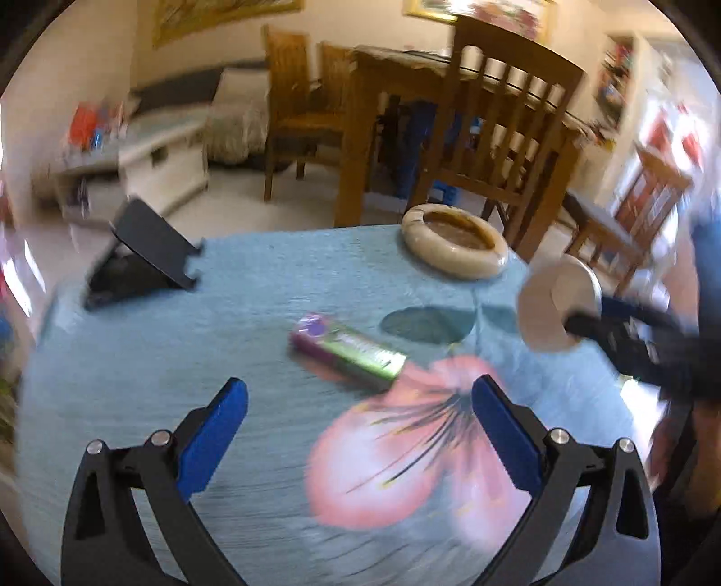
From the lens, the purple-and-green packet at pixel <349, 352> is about 185 mm away.
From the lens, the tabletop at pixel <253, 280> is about 239 mm away.
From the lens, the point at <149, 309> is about 192 mm away.
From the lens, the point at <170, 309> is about 198 mm away.
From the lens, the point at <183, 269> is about 219 mm away.
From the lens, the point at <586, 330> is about 130 mm away.
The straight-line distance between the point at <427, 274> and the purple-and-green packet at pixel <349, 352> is 142 mm.
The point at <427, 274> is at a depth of 286 mm.
